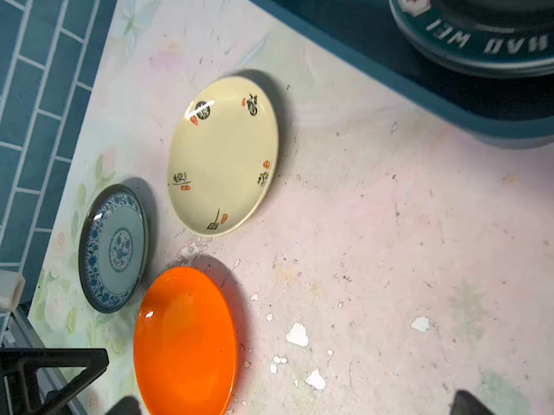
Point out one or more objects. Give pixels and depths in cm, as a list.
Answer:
- rimmed plate (526, 43): 18.1 cm
- floral plate (114, 247): 44.4 cm

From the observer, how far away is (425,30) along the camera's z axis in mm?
211

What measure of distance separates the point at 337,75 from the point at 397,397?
24.0 cm

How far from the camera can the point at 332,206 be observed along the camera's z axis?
27.4cm

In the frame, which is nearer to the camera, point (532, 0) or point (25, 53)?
point (532, 0)

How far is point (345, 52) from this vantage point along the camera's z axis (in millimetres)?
199

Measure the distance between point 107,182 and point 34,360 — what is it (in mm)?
261

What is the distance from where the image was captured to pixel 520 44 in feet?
0.597

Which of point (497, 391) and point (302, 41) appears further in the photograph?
point (302, 41)

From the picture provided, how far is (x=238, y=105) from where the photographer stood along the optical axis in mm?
345

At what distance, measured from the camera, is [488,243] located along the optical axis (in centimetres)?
20.8

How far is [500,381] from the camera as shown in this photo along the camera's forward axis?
0.635ft

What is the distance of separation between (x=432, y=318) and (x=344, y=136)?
0.476ft

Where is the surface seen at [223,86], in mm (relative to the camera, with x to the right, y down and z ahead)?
(-54, -115, 347)

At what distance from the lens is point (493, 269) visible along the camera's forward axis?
0.204 m

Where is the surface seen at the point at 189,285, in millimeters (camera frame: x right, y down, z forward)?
(-90, 75, 343)

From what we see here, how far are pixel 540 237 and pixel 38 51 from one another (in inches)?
26.08

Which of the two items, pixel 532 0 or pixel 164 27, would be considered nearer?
pixel 532 0
